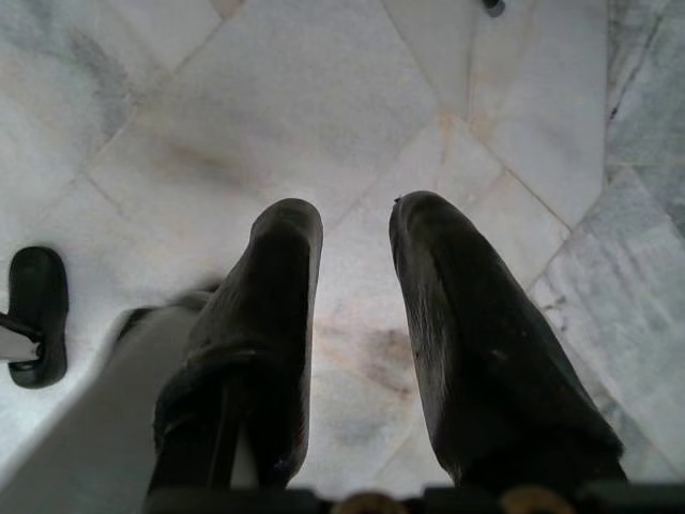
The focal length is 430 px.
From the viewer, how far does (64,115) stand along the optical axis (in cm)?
61.5

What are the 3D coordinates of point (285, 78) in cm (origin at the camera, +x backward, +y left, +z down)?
(-66.1, 8.7, -26.5)

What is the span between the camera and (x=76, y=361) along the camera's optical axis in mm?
622

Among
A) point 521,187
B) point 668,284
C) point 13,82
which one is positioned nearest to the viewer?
point 13,82

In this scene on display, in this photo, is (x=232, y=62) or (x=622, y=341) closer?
(x=232, y=62)

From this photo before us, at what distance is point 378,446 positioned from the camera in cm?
70.9

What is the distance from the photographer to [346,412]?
696 mm

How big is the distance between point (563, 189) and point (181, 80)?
65.4 cm

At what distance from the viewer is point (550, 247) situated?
0.749 metres

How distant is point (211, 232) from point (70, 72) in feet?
0.994

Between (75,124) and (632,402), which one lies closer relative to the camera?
(75,124)

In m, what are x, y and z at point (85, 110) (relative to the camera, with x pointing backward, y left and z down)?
(-0.619, 0.371, -0.202)

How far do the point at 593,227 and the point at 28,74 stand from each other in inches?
36.70

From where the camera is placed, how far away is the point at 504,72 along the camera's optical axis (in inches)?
28.30

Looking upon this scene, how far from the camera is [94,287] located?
62.3cm

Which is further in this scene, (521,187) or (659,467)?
(659,467)

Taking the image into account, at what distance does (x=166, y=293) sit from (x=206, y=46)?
0.375 meters

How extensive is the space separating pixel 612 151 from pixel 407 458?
0.649 meters

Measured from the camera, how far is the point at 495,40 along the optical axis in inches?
28.13

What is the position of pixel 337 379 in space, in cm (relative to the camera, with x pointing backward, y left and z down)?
(-69.1, 0.6, 20.8)

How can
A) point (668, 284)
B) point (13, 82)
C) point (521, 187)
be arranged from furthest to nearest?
point (668, 284)
point (521, 187)
point (13, 82)

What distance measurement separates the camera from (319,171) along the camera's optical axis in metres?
0.670

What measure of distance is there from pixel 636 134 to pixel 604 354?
404 mm
